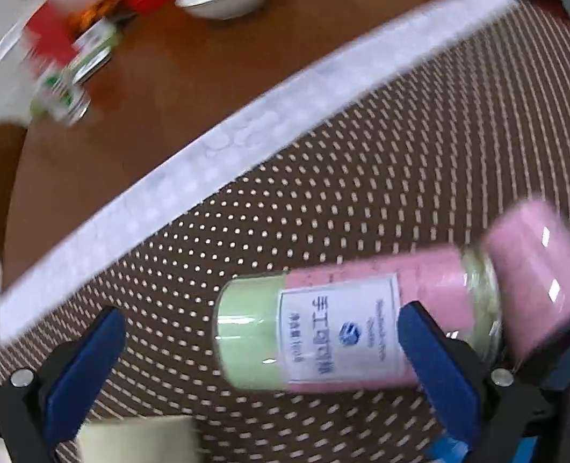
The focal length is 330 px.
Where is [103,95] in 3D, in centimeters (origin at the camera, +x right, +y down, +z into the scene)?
(-31.5, -23.7, 48.1)

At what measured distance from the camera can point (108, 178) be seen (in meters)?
0.356

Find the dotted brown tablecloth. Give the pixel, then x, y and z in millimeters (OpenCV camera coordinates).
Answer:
(365, 176), at (61, -40, 241)

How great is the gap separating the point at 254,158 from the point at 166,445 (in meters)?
0.235

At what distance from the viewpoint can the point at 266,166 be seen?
0.915 ft

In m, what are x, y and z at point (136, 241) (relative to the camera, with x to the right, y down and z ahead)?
(-0.140, 0.011, 0.292)

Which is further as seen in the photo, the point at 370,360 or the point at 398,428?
the point at 398,428

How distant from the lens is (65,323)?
11.05 inches

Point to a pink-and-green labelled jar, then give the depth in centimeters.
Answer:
(356,331), 13.5 centimeters

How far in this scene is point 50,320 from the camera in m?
0.290

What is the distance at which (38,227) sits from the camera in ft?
1.234

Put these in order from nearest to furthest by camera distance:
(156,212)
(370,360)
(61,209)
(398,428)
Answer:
(370,360) < (398,428) < (156,212) < (61,209)

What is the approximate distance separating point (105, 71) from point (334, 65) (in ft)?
1.641

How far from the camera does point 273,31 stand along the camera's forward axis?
38.0cm

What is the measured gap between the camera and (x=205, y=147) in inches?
12.39

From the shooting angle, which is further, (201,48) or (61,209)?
(201,48)

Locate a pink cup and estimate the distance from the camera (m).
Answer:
(540,278), 0.122 m

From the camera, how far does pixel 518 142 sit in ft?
0.678

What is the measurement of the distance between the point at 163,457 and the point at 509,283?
204 millimetres

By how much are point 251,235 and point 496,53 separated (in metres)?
0.299
